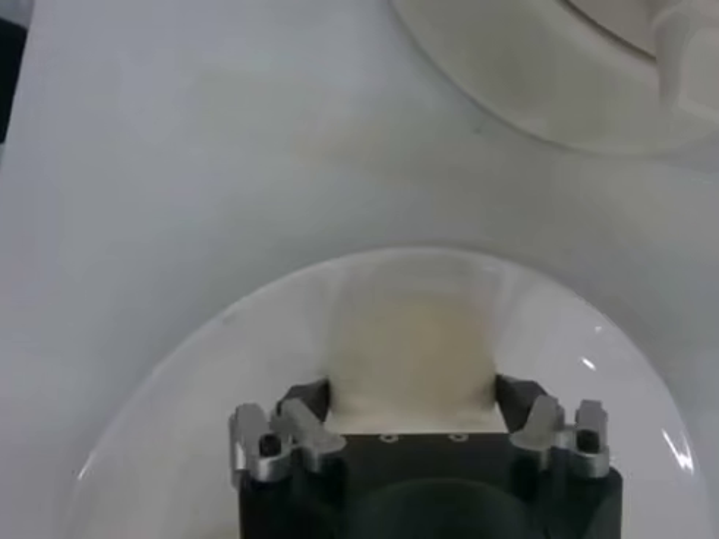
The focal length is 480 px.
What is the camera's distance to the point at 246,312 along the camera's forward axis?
20.5cm

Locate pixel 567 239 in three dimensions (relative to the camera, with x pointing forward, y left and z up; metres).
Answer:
(0.258, -0.114, 0.016)

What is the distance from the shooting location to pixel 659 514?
0.237 meters

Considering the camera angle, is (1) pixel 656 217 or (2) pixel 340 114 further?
(1) pixel 656 217

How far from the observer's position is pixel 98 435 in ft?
0.714

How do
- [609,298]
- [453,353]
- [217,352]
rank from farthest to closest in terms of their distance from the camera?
[609,298] > [453,353] > [217,352]

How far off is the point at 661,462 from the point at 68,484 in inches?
11.14

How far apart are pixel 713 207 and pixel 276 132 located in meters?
0.257

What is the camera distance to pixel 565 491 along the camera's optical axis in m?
0.138

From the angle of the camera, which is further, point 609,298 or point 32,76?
point 609,298

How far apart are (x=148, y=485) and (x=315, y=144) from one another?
170mm

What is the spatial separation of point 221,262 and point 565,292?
165mm

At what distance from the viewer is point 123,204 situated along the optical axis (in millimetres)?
226

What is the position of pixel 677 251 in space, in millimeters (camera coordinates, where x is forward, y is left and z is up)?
(268, -185, 11)

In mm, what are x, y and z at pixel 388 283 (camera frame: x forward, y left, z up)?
(215, -13, -6)

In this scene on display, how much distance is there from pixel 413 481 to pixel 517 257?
15.1cm

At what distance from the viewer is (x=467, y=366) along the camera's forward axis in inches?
8.85

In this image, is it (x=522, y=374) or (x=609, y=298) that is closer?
(x=522, y=374)

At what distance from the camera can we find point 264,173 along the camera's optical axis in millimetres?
236

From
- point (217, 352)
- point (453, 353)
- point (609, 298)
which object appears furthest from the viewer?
point (609, 298)

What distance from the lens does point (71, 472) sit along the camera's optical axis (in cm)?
21.5

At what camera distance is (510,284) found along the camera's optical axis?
0.225 m

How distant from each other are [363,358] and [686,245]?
7.93 inches
